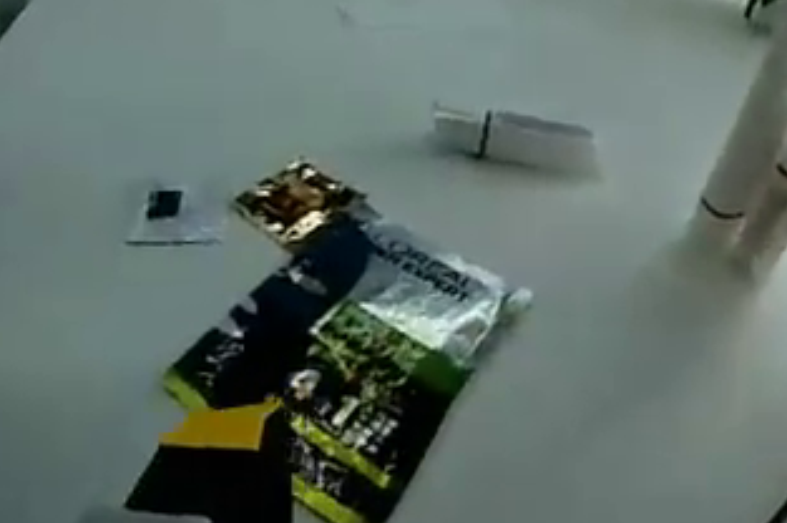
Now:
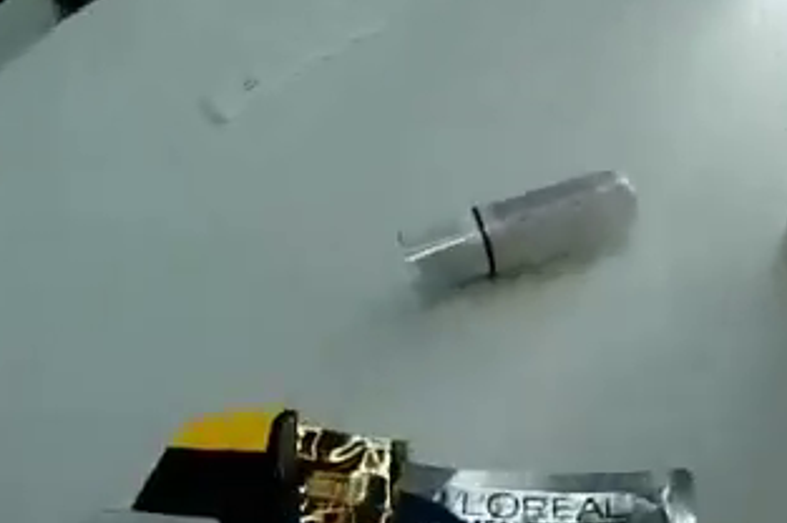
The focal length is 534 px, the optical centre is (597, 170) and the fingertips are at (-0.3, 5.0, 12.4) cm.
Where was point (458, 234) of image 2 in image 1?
[472, 117]
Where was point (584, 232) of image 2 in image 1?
[554, 158]
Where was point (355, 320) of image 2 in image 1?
[379, 138]
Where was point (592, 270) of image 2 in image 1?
[550, 183]
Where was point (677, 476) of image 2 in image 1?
[524, 291]
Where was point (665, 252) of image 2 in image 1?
[605, 195]
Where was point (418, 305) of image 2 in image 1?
[424, 152]
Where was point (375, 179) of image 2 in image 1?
[437, 88]
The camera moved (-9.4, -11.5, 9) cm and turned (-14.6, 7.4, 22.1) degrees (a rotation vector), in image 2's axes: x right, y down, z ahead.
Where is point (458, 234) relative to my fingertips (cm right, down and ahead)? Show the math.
In image 1: (472, 117)
Lens distortion: small
Corrected for the turn = (472, 117) rotated by (14.6, -7.4, -22.1) degrees = (350, 42)
Shift in y = 42 - 234 = -192 px
Pixels from centre = 42 - 170 = -128 px
Depth = (focal length * move down - pixels from centre * move ahead) / shift = (534 * (-11.5) - (-128) * 9) / (-192) = (-6141 - (-1152)) / (-192) = -4989 / (-192) = 26.0 cm
Right of the camera ~ -6.9 cm
Down from the camera ~ 3.2 cm
Offset = (right, down, depth) - fingertips = (-6.9, 3.2, 26.0) - (-0.3, 5.0, 12.4) = (-6.6, -1.8, 13.6) cm
Between the fingers? no
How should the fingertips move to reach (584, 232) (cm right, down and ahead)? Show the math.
In image 1: (554, 158)
Lens distortion: small
Corrected for the turn = (554, 158) rotated by (14.6, -7.4, -22.1) degrees = (454, 52)
Shift in y = 52 - 232 = -180 px
Pixels from centre = 52 - 170 = -118 px
Depth = (focal length * move down - pixels from centre * move ahead) / shift = (534 * (-11.5) - (-118) * 9) / (-180) = (-6141 - (-1062)) / (-180) = -5079 / (-180) = 28.2 cm
Right of the camera = (x - centre x) * depth / focal length = (584 - 597) * 28.2 / 534 = -0.7 cm
Down from the camera = (y - centre y) * depth / focal length = (232 - 170) * 28.2 / 534 = 3.3 cm
Offset = (right, down, depth) - fingertips = (-0.7, 3.3, 28.2) - (-0.3, 5.0, 12.4) = (-0.4, -1.7, 15.8) cm
Between the fingers? no
